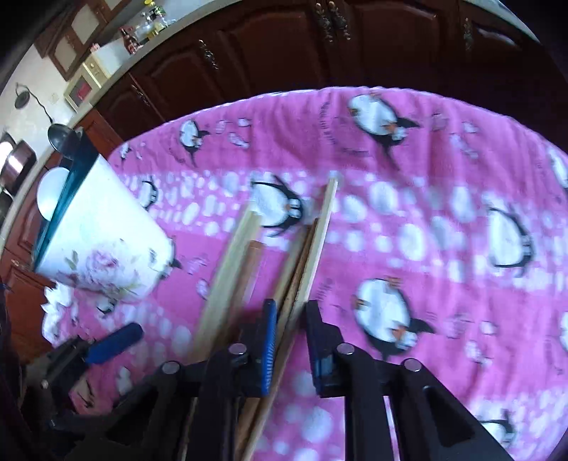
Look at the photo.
Between the pot at column 106, row 240 and the point at column 138, row 206, the distance is 54 mm.
The pot at column 106, row 240 and the point at column 254, row 208 differ in depth, and the closer of them is the pot at column 106, row 240.
The point at column 225, row 200 sits 189 mm from the camera.
The distance between the camera and the point at column 331, row 377 comes out to 70 mm.
The camera sees the point at column 348, row 261 at a depth of 135 mm.
Measured from the camera, the point at column 106, row 220 is 118 mm away.
